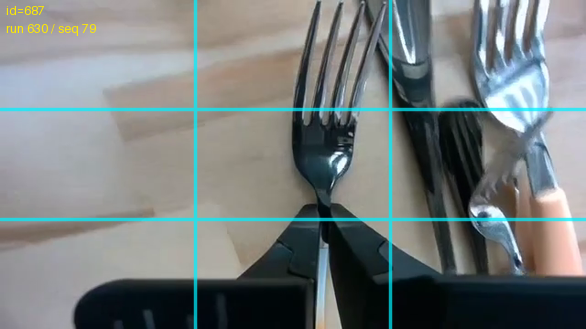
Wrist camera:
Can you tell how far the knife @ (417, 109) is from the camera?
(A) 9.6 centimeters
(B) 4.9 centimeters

A

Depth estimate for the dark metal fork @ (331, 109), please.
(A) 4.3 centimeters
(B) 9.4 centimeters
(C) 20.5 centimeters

B

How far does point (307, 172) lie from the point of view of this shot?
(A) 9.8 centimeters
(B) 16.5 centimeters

A

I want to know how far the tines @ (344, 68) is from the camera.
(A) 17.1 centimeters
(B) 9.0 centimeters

B

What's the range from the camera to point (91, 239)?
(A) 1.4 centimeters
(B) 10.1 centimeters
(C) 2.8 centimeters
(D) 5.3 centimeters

B

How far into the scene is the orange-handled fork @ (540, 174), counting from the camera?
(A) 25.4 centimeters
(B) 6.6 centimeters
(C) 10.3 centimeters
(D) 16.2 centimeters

C

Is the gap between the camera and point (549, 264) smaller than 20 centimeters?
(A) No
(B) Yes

B

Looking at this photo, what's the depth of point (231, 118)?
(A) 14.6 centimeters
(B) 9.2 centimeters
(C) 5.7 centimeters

B

